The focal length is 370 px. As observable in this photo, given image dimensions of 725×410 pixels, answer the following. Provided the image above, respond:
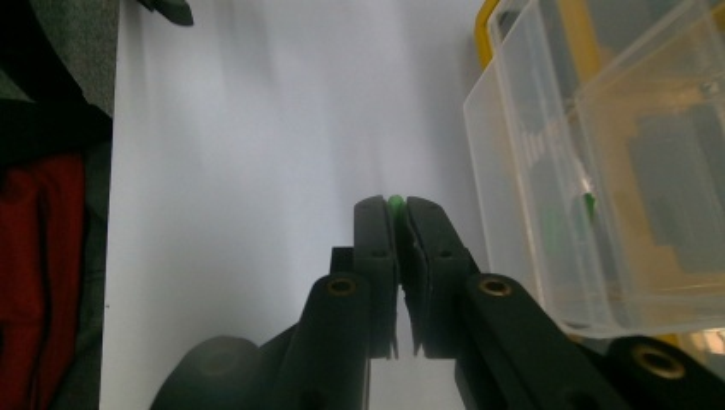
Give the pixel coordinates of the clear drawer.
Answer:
[546,171]

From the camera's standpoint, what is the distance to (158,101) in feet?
1.01

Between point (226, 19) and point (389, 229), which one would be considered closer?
point (389, 229)

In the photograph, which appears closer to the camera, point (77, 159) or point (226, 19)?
point (226, 19)

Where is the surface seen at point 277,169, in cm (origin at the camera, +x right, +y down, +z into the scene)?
(-6.9, -2.8, 30.6)

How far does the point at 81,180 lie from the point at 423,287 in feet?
1.39

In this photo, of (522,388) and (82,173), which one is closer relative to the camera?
(522,388)

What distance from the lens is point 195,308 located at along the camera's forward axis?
275 mm

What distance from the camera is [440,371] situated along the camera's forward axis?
0.28 metres

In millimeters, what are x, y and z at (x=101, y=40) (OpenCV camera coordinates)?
(-774, -489, 1097)

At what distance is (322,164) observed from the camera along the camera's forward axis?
312 mm

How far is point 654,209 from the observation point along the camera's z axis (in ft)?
0.62

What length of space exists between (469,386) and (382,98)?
0.958 ft

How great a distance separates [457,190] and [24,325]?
383 mm

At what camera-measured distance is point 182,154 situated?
0.983ft

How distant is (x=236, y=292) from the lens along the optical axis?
281mm

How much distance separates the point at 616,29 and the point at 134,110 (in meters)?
0.34

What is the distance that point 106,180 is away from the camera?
38.8 centimetres
